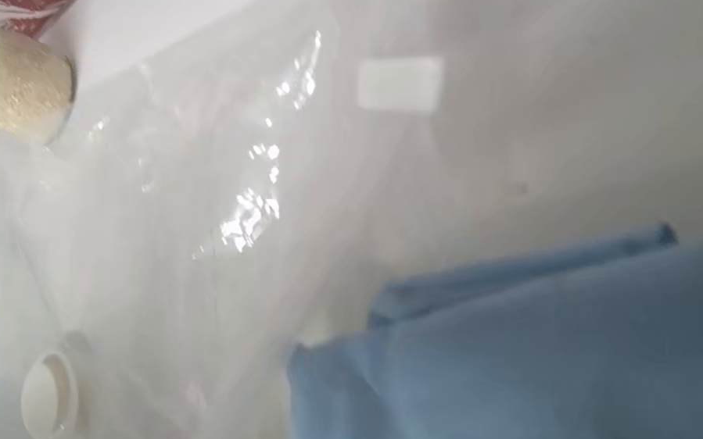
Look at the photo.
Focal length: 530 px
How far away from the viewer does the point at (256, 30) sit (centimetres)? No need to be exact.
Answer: 25
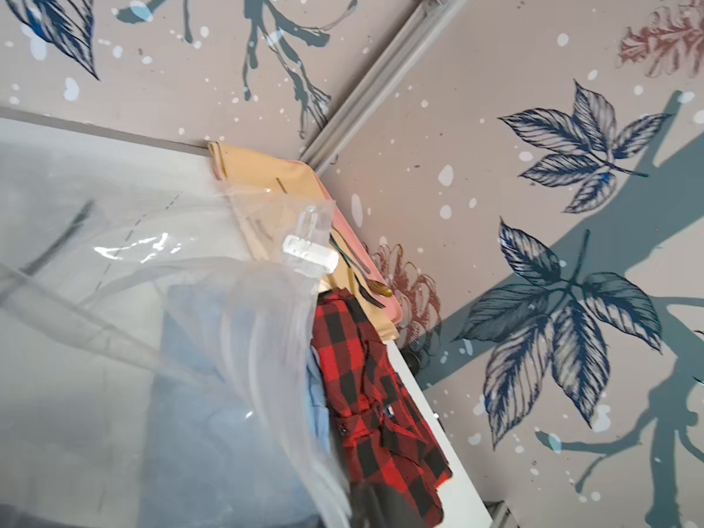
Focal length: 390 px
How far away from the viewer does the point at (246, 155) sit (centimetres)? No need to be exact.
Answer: 71
